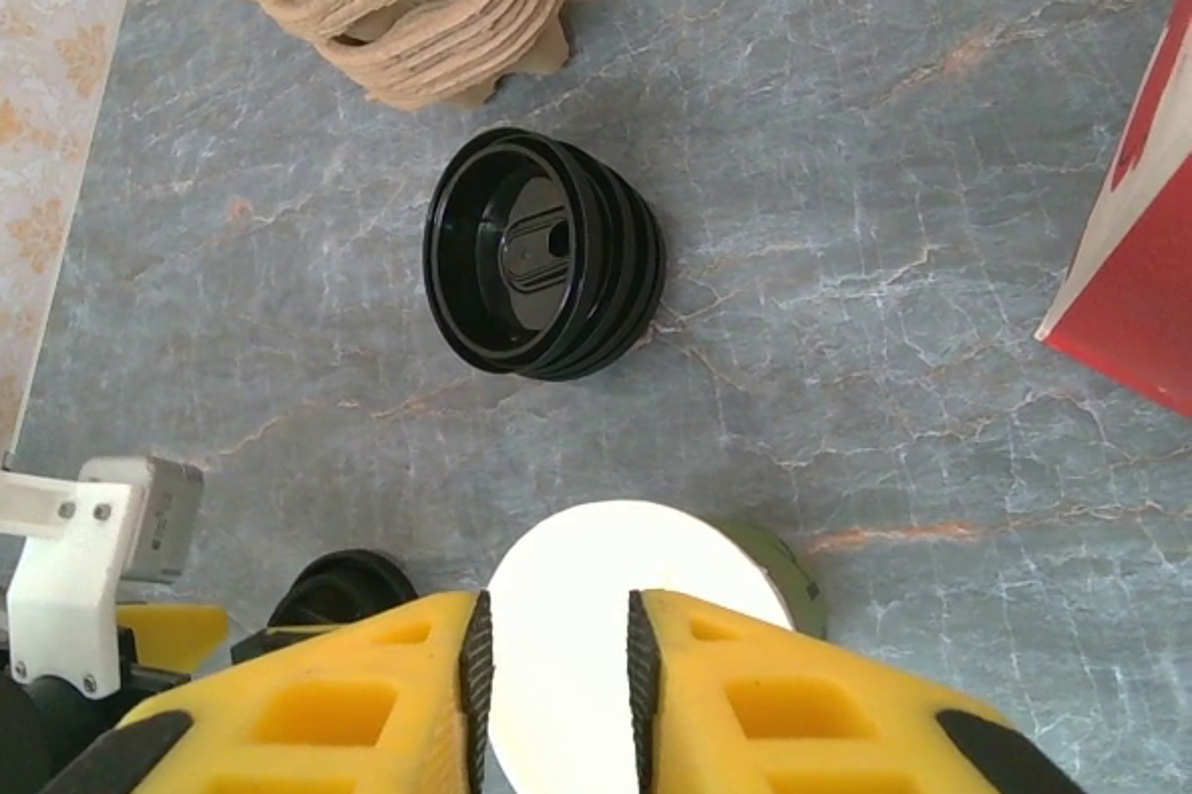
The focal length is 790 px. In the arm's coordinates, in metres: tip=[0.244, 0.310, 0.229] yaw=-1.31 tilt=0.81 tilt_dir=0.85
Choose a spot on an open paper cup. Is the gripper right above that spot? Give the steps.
Open paper cup: at (559, 587)
Where the gripper would land: (863, 530)
Error right in the picture ≈ -0.059 m
Error up in the picture ≈ -0.010 m
Picture right, in the arm's axes = (cos(yaw), sin(yaw)) = (cos(-1.31), sin(-1.31)) = (0.258, -0.966)
Picture up, in the arm's axes = (-sin(yaw), cos(yaw)) = (0.966, 0.258)
Move = error right · picture right + error up · picture up = -0.059 · (0.258, -0.966) + (-0.010) · (0.966, 0.258) = (-0.025, 0.054) m
New position = tip + move = (0.244, 0.310) + (-0.025, 0.054) = (0.219, 0.364) m
Length of the move = √((-0.025)² + 0.054²) = 0.060 m
Lined up (within 0.02 m)? 0.060 ≥ 0.02, so no
